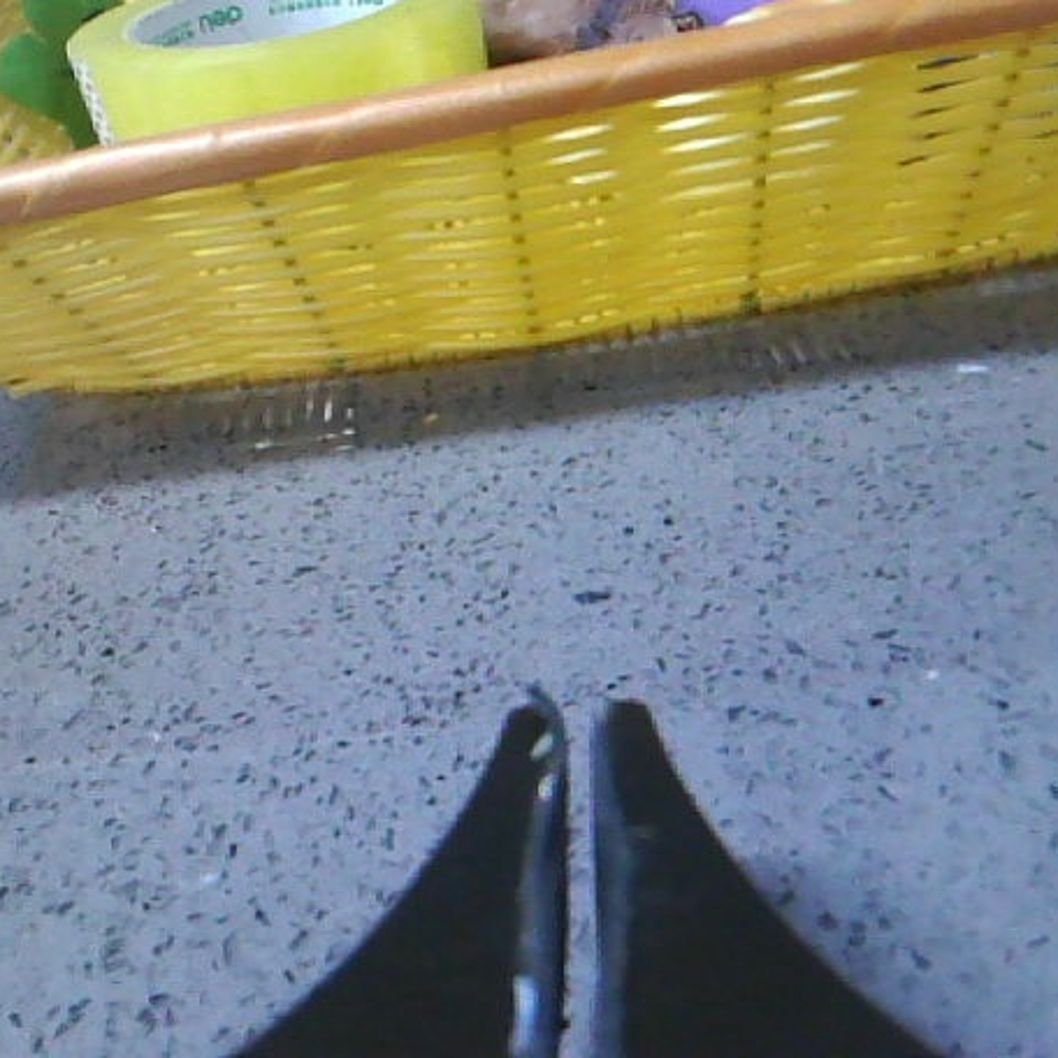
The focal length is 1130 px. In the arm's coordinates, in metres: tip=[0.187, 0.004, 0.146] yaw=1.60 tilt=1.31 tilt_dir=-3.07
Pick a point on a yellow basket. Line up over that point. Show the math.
Yellow basket: pixel (854, 142)
Spot straight below the gripper: (618, 992)
Gap right in the image ≈ 0.058 m
Gap up in the image ≈ 0.125 m
Image right, in the arm's axes = (cos(yaw), sin(yaw)) = (cos(1.60), sin(1.60)) = (-0.029, 1.000)
Image up, in the arm's axes = (-sin(yaw), cos(yaw)) = (-1.000, -0.029)
Move = gap right × image right + gap up × image up = 0.058 × (-0.029, 1.000) + 0.125 × (-1.000, -0.029) = (-0.127, 0.054) m
Goal = tip + move = (0.187, 0.004) + (-0.127, 0.054) = (0.060, 0.058) m
Length of the move = √((-0.127)² + 0.054²) = 0.138 m
Lined up to begin with (within 0.02 m)? 0.138 ≥ 0.02, so no
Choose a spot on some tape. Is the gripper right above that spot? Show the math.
Tape: pixel (363, 24)
Spot straight below the gripper: (618, 992)
Gap right in the image ≈ -0.043 m
Gap up in the image ≈ 0.225 m
Image right, in the arm's axes = (cos(yaw), sin(yaw)) = (cos(1.60), sin(1.60)) = (-0.029, 1.000)
Image up, in the arm's axes = (-sin(yaw), cos(yaw)) = (-1.000, -0.029)
Move = gap right × image right + gap up × image up = -0.043 × (-0.029, 1.000) + 0.225 × (-1.000, -0.029) = (-0.224, -0.050) m
Goal = tip + move = (0.187, 0.004) + (-0.224, -0.050) = (-0.037, -0.046) m
Length of the move = √((-0.224)² + (-0.050)²) = 0.230 m
Lined up (within 0.02 m)? 0.230 ≥ 0.02, so no
